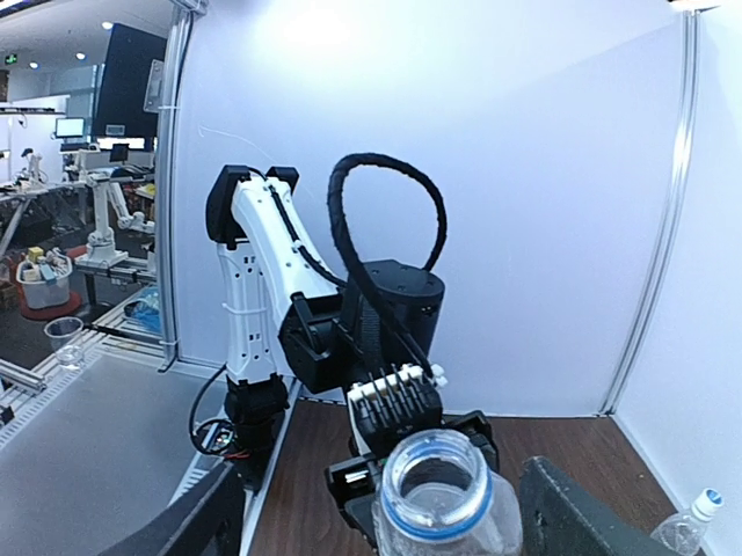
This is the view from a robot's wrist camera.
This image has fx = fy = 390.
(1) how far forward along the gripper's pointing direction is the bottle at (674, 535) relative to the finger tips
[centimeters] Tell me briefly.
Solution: Roughly 7.7 centimeters ahead of the tips.
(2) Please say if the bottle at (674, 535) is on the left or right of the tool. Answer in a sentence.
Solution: That's right.
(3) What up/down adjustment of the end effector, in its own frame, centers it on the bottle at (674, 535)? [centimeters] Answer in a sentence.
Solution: The gripper should go 28.0 centimeters down.
